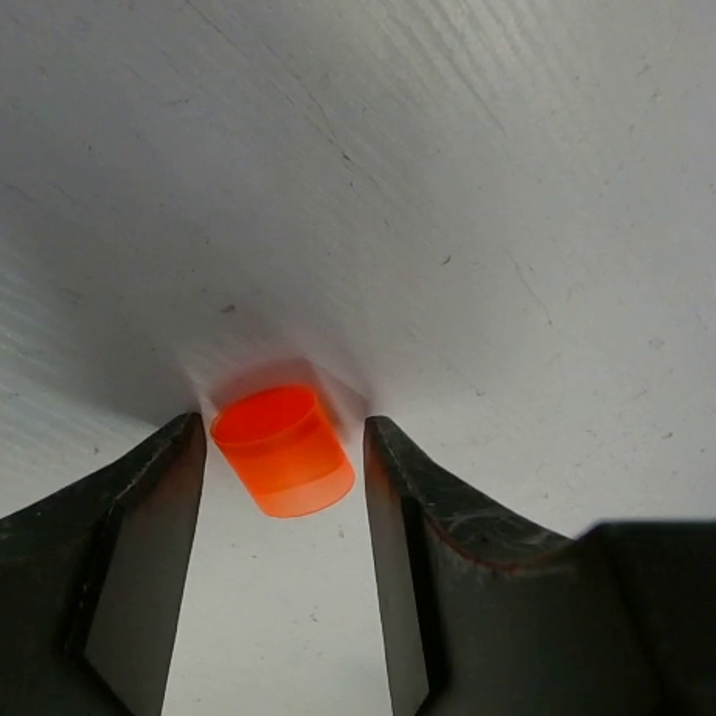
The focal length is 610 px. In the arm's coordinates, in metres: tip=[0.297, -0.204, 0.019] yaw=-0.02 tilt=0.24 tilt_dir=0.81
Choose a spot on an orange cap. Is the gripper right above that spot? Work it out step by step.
Orange cap: at (274, 435)
Going straight down, the gripper lands at: (280, 417)
Error right in the image ≈ -0.002 m
Error up in the image ≈ 0.006 m (measured in the arm's xy plane; from this camera angle, the point appears below the landing spot)
Image right, in the arm's axes = (cos(yaw), sin(yaw)) = (cos(-0.02), sin(-0.02)) = (1.000, -0.020)
Image up, in the arm's axes = (-sin(yaw), cos(yaw)) = (0.020, 1.000)
Move = error right · image right + error up · image up = -0.002 · (1.000, -0.020) + 0.006 · (0.020, 1.000) = (-0.002, 0.006) m
Target = tip + move = (0.297, -0.204) + (-0.002, 0.006) = (0.295, -0.198) m
Distance to move = √((-0.002)² + 0.006²) = 0.006 m
Lined up (within 0.02 m)? 0.006 < 0.02, so yes
